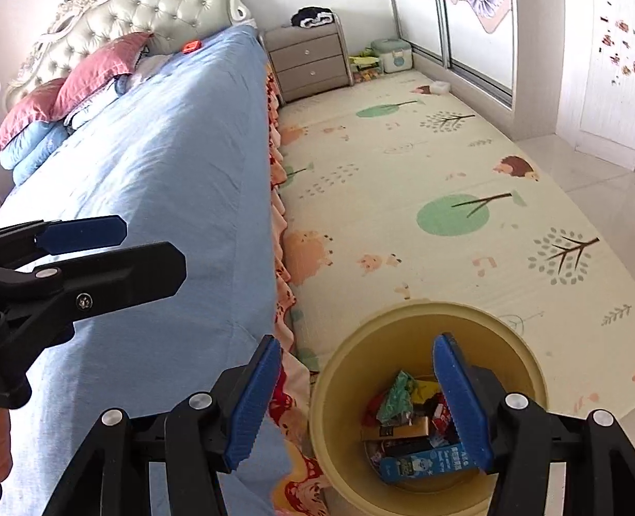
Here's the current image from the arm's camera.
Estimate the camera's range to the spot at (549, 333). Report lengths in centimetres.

Approximately 53.5 cm.

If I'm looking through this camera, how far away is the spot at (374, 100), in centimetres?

Approximately 141.6 cm.

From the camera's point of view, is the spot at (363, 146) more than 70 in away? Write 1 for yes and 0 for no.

0

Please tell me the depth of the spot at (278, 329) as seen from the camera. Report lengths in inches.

Approximately 22.1 in.

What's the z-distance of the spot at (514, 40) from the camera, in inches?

Approximately 27.9 in.

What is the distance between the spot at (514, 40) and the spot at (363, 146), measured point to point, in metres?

Approximately 0.700 m.

